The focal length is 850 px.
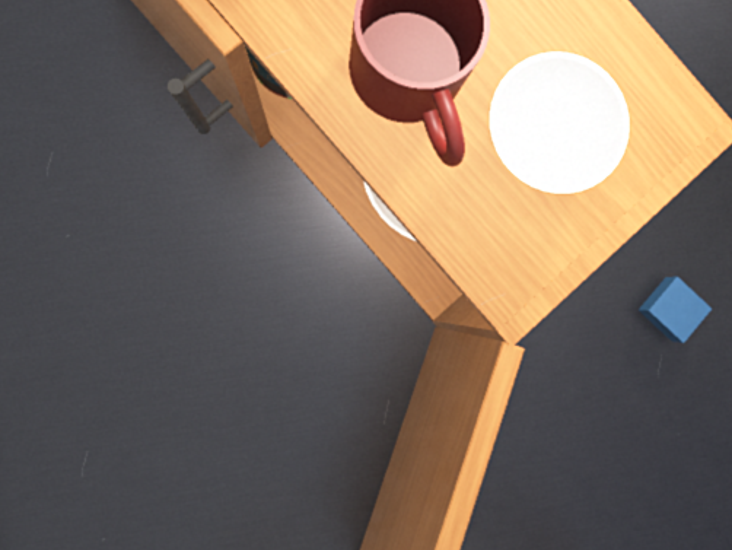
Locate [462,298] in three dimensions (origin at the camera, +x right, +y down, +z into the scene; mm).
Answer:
(88, 21, 774)

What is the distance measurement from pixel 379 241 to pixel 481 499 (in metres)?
0.262

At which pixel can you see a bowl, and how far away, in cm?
(559,123), 50.9 cm

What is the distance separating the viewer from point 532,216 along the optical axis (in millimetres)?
510

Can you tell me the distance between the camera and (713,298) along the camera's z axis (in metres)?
0.831

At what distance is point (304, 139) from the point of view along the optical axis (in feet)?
2.633

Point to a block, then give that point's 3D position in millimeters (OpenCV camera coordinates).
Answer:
(675, 310), at (297, 34, 800)

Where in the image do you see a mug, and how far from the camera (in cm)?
(419, 43), 50.6 cm

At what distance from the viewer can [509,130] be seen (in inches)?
19.85

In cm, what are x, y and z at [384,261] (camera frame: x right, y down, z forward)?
(1.7, -1.3, 80.3)

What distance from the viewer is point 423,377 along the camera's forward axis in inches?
30.63

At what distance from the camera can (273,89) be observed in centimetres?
78.1

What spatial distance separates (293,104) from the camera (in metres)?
0.803

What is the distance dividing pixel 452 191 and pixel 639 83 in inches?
5.42

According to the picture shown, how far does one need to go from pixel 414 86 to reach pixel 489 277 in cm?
13.7

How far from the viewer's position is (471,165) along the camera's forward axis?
0.509 metres
